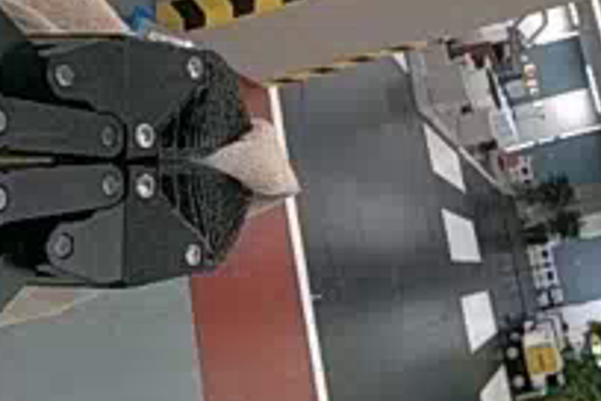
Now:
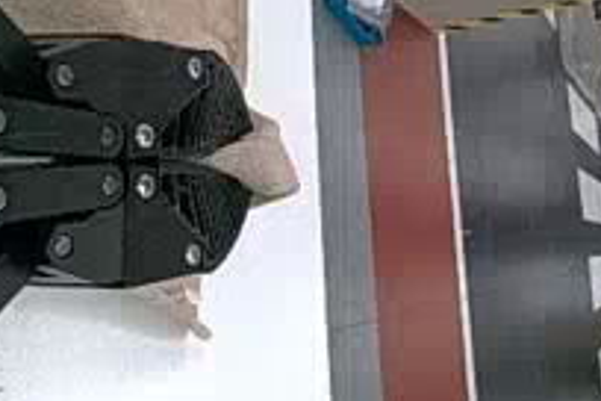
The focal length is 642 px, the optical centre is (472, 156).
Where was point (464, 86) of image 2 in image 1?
[303, 141]
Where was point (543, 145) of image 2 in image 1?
[402, 192]
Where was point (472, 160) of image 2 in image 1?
[319, 218]
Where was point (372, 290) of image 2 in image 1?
[198, 384]
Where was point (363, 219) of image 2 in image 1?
[182, 304]
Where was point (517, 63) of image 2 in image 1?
[365, 110]
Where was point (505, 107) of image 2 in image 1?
[354, 157]
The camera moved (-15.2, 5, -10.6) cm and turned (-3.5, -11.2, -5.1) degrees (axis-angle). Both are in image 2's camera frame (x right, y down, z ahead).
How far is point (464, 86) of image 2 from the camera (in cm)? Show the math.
Same point in image 1: (303, 141)
Lens distortion: small
With the camera's turn undone = (303, 141) rotated by (3.5, 11.2, 5.1) degrees = (435, 94)
Disparity in x = 435 − 464 = -29 px
Pixels from centre = 435 − 472 = -37 px
Depth = (focal length × move right − pixels from centre × move ahead) / disparity = (642 × (-15.2) − (-37) × (-10.6)) / (-29) = (-9758.4 − 392.2) / (-29) = -10150.6 / (-29) = 350.0 cm
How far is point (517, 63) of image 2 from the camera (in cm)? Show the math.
Same point in image 1: (365, 110)
Lens distortion: small
With the camera's turn undone = (365, 110) rotated by (3.5, 11.2, 5.1) degrees = (497, 67)
Disparity in x = 497 − 517 = -20 px
Pixels from centre = 497 − 472 = 25 px
Depth = (focal length × move right − pixels from centre × move ahead) / disparity = (642 × (-15.2) − 25 × (-10.6)) / (-20) = (-9758.4 − (-265)) / (-20) = -9493.4 / (-20) = 474.7 cm
